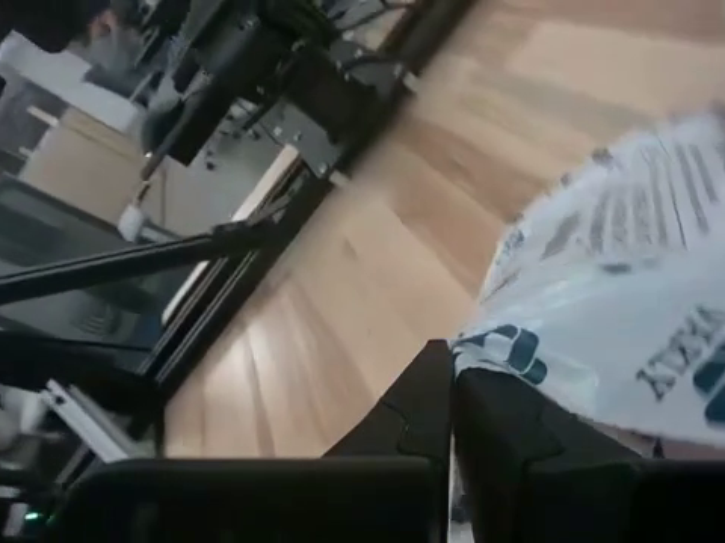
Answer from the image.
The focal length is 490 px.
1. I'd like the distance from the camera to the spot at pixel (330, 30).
Around 42.5 centimeters.
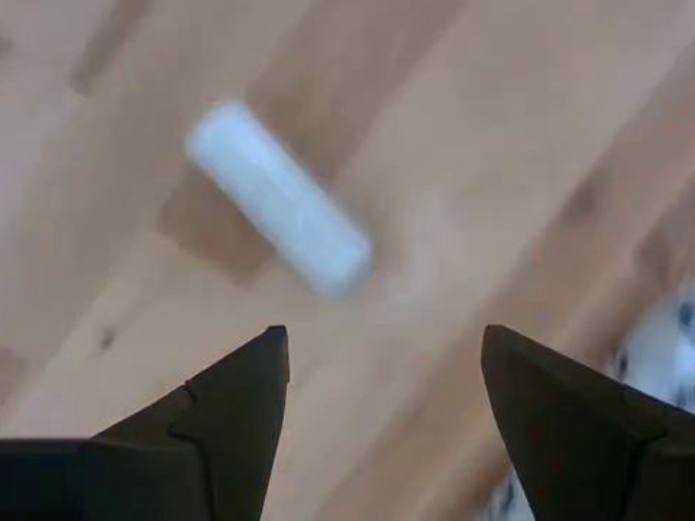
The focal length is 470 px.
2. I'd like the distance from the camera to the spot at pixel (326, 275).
Around 17.7 centimeters.
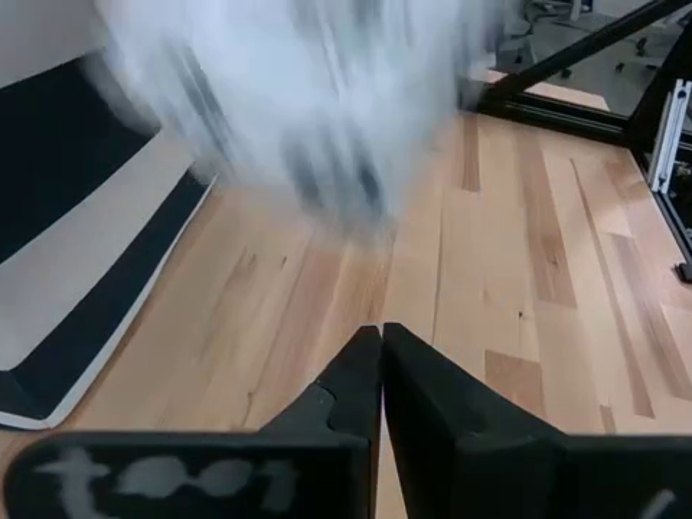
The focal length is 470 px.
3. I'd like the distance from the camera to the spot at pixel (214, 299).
Around 37.5 centimeters.
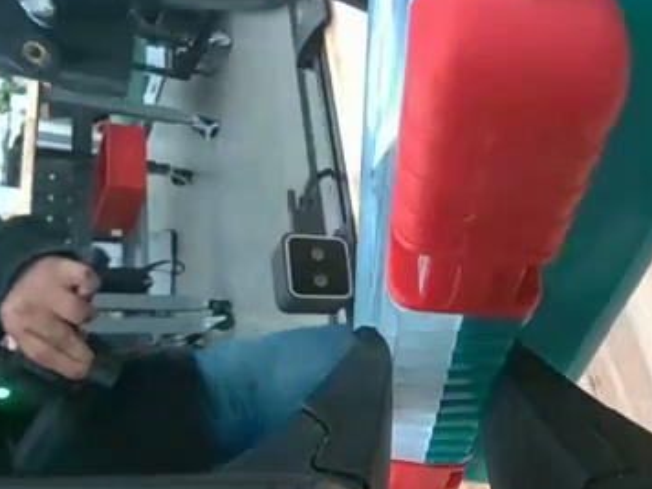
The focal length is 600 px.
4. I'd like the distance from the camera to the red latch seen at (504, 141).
Around 5.3 centimeters.
